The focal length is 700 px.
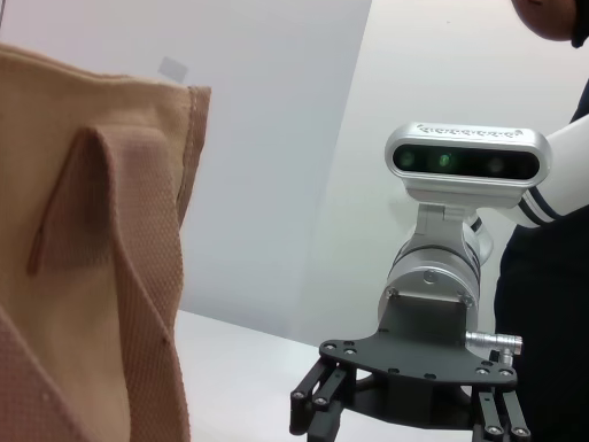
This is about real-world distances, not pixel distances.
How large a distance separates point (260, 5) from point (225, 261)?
0.284 meters

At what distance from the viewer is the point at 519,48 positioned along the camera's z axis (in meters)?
1.733

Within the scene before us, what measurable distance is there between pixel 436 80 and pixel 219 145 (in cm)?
107.5

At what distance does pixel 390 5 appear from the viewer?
1699mm

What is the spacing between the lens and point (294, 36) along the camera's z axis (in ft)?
2.509

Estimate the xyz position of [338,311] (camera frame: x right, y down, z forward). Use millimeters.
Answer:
(111, 232, 1778)

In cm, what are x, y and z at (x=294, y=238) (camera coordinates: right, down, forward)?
(0.0, 2.0, 80.4)

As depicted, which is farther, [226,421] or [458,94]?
[458,94]

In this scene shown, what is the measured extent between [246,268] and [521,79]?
1189 mm

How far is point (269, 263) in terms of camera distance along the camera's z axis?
80.9 cm

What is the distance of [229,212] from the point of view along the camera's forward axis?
0.796 m

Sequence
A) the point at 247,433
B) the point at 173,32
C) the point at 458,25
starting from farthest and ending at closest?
the point at 458,25 > the point at 173,32 > the point at 247,433

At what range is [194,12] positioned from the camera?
76.2 centimetres

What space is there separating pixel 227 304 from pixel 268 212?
0.119 meters

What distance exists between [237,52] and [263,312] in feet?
0.975

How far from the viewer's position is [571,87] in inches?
69.01

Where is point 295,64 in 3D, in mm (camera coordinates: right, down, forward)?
(1, -170, 770)

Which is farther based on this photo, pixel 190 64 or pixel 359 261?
pixel 359 261

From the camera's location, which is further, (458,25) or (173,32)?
(458,25)

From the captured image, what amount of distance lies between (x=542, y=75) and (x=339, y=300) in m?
0.749

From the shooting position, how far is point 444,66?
172.8 cm

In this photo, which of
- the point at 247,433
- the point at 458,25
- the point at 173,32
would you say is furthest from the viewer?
the point at 458,25

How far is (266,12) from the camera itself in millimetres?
760
